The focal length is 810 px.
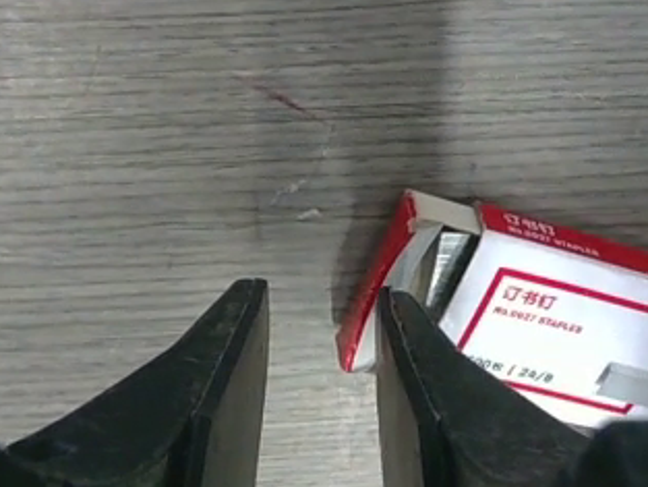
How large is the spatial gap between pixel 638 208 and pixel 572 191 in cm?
1.4

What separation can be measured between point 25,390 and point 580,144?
12.5cm

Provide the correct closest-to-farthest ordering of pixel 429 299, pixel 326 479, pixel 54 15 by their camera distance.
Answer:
pixel 54 15 < pixel 429 299 < pixel 326 479

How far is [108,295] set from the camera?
0.531ft

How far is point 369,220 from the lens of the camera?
15.5 centimetres

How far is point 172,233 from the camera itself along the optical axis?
0.506ft

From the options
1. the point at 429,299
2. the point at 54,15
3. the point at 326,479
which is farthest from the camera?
the point at 326,479

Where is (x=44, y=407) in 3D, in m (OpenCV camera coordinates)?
(-0.061, 0.035, 0.178)

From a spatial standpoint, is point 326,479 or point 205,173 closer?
point 205,173

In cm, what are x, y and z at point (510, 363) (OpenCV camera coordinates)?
(3.7, 2.4, 16.1)

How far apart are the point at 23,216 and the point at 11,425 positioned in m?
0.056

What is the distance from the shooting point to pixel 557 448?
0.251 feet

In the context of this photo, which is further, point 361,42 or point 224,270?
point 224,270

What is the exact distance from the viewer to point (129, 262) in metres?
0.157

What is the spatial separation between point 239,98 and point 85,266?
0.047 metres

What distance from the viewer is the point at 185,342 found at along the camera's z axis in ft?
0.369

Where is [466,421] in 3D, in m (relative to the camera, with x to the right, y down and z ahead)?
(0.015, 0.019, 0.085)

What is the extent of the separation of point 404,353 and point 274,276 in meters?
0.058

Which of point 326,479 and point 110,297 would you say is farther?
point 326,479

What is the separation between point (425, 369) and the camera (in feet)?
0.332

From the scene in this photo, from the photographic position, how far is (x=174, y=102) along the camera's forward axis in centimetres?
13.9

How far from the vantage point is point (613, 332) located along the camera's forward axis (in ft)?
0.518
